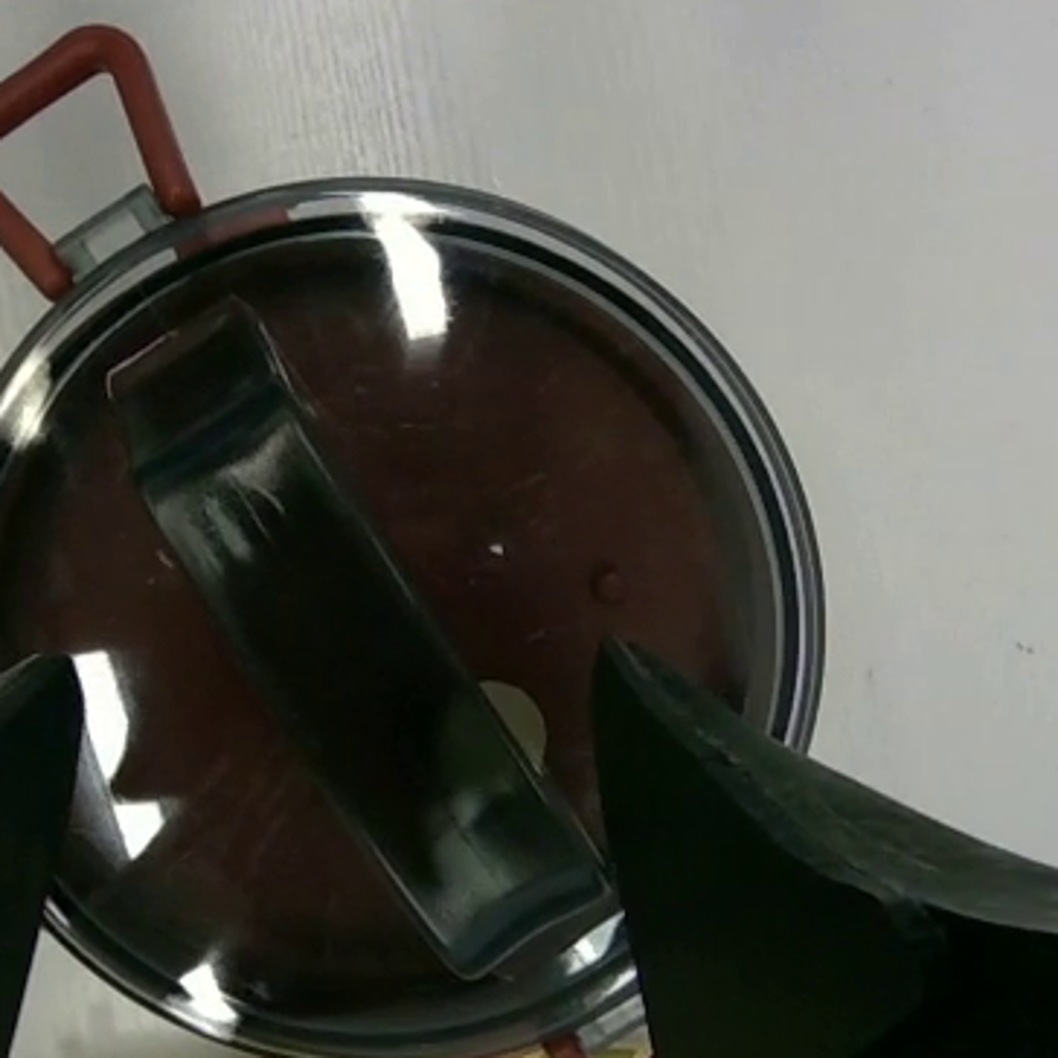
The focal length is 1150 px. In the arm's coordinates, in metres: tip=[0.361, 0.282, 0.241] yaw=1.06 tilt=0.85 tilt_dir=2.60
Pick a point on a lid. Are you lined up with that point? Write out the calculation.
Lid: pixel (332, 478)
Going straight down, the gripper lands at: (335, 670)
Error right in the picture ≈ 0.000 m
Error up in the picture ≈ 0.024 m
Picture right, in the arm's axes = (cos(yaw), sin(yaw)) = (cos(1.06), sin(1.06)) = (0.489, 0.872)
Picture up, in the arm's axes = (-sin(yaw), cos(yaw)) = (-0.872, 0.489)
Move = error right × picture right + error up × picture up = 0.000 × (0.489, 0.872) + 0.024 × (-0.872, 0.489) = (-0.021, 0.012) m
New position = tip + move = (0.361, 0.282) + (-0.021, 0.012) = (0.340, 0.294) m
Length of the move = √((-0.021)² + 0.012²) = 0.024 m
Lined up (within 0.02 m)? 0.024 ≥ 0.02, so no
